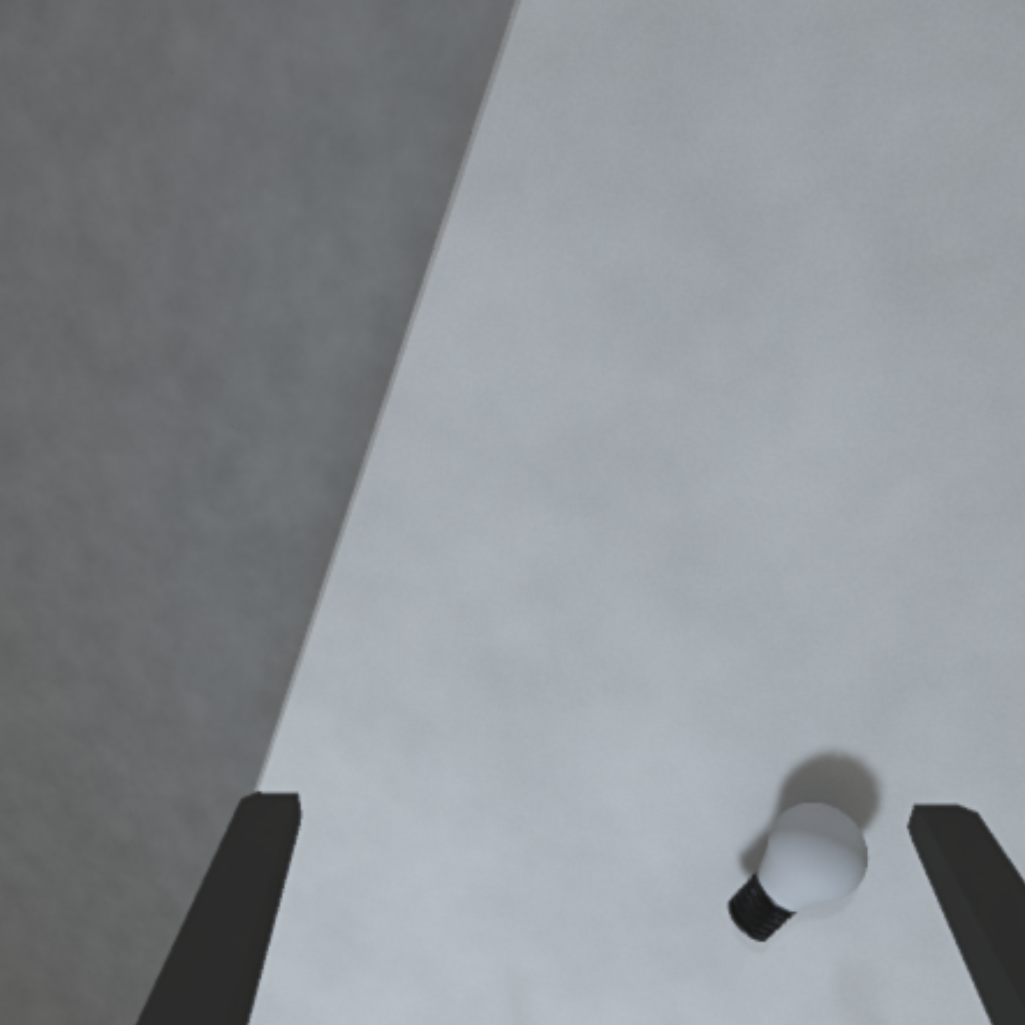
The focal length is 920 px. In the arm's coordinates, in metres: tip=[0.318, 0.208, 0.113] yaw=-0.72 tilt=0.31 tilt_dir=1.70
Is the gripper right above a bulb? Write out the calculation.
Bulb: at (801, 868)
Where the gripper would land: (684, 518)
Error right in the image ≈ 0.035 m
Error up in the image ≈ -0.081 m
Image right, in the arm's axes = (cos(yaw), sin(yaw)) = (cos(-0.72), sin(-0.72)) = (0.752, -0.659)
Image up, in the arm's axes = (-sin(yaw), cos(yaw)) = (0.659, 0.752)
Move = error right × image right + error up × image up = 0.035 × (0.752, -0.659) + (-0.081) × (0.659, 0.752) = (-0.027, -0.084) m
Target = tip + move = (0.318, 0.208) + (-0.027, -0.084) = (0.291, 0.124) m
Length of the move = √((-0.027)² + (-0.084)²) = 0.088 m
Lined up (within 0.02 m)? 0.088 ≥ 0.02, so no
